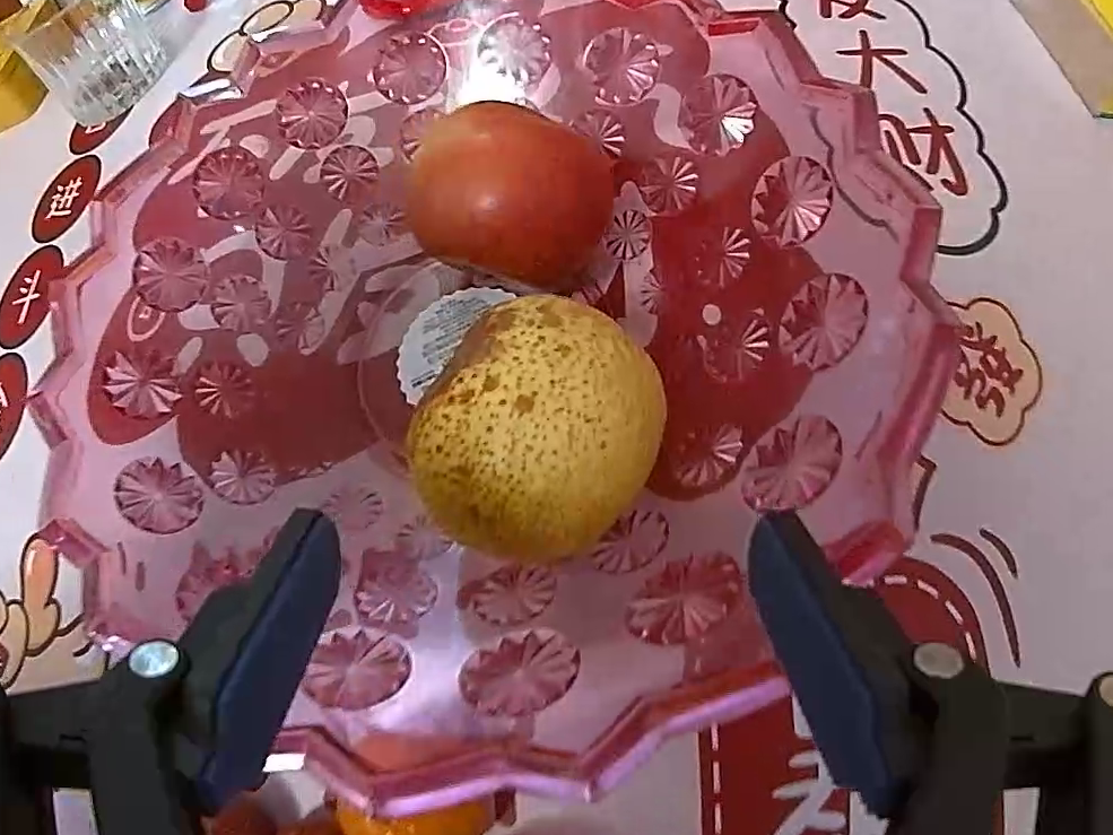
Looking at the gripper camera image, is the speckled yellow pear wider than 10 centimetres?
(A) Yes
(B) No
B
What should the robot do to move the speckled yellow pear at pixel (537, 426) to where the red apple at pixel (511, 192) is? Give the distances along the camera's left/right, up/down and forward/back.
(A) 0.8 centimetres left; 6.3 centimetres up; 4.4 centimetres forward
(B) 0.8 centimetres left; 6.3 centimetres down; 4.4 centimetres forward
A
